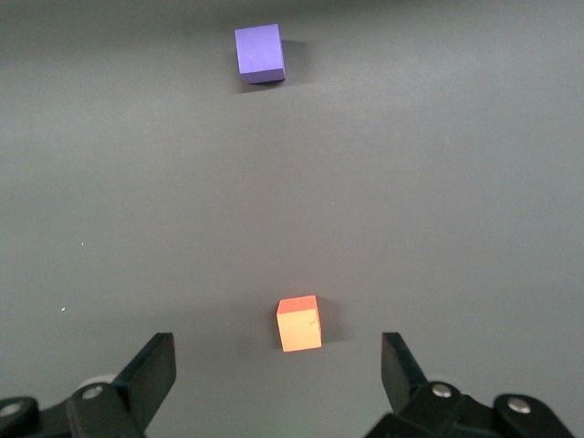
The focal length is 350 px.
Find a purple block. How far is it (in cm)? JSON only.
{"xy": [260, 57], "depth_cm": 49.2}
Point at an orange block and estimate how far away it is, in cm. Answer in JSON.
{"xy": [298, 321], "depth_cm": 54.5}
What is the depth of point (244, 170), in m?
0.572
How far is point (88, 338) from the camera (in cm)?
62.5
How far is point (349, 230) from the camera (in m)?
0.577
